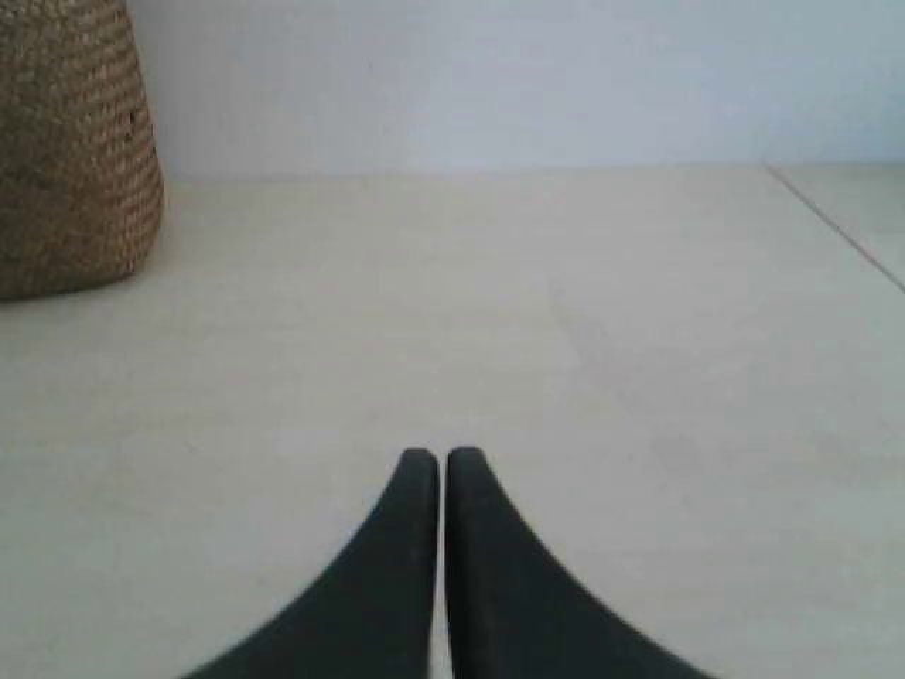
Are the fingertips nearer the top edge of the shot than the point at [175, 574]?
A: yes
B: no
A
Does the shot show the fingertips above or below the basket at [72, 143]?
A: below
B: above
A
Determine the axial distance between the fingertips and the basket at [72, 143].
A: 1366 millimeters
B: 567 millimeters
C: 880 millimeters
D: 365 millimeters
D
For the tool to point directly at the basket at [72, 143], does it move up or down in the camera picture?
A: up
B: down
A
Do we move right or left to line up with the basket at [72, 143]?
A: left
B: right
A
